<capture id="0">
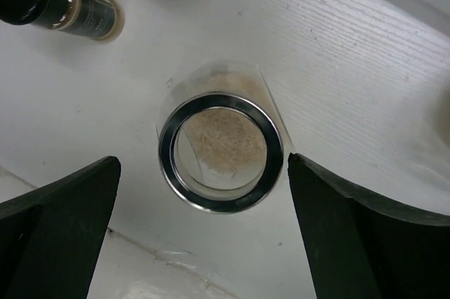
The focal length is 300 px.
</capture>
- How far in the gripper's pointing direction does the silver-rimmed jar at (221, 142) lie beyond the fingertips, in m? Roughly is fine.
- I'd say 0.07 meters.
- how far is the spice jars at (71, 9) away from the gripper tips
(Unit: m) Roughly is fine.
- The spice jars at (71, 9) is 0.13 meters away.
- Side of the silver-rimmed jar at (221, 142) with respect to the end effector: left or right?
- I'm going with right.
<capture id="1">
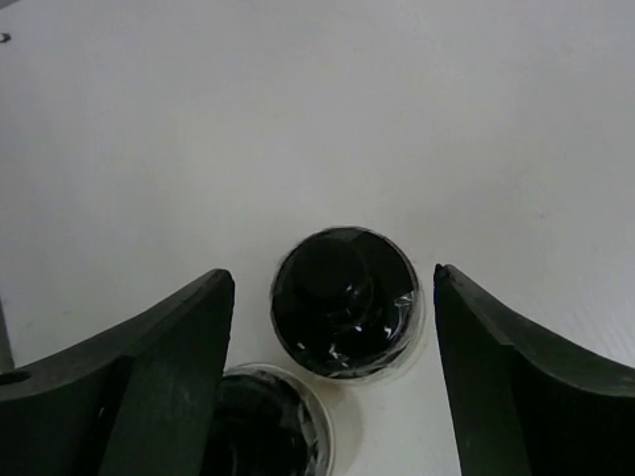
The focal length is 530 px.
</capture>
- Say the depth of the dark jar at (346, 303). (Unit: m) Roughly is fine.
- The depth is 0.17 meters.
